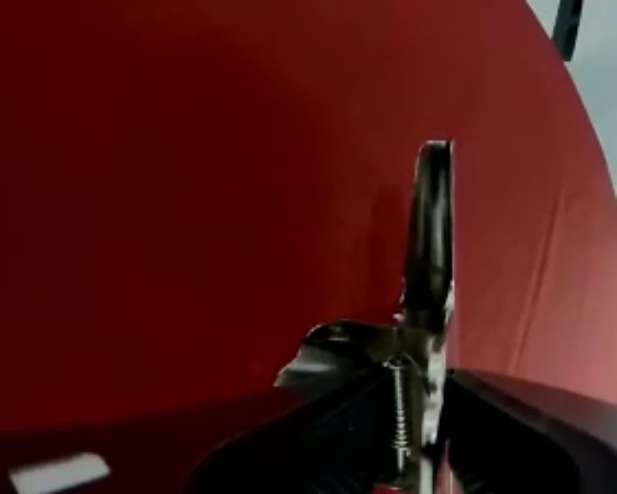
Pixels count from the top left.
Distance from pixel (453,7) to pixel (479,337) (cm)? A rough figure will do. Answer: 26 centimetres
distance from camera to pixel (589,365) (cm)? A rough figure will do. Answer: 24 centimetres
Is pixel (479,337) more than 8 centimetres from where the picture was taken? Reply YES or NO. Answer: YES
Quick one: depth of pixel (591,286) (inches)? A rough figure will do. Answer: 10 inches
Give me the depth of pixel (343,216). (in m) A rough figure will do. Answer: 0.15 metres
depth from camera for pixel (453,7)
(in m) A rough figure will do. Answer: 0.22 metres
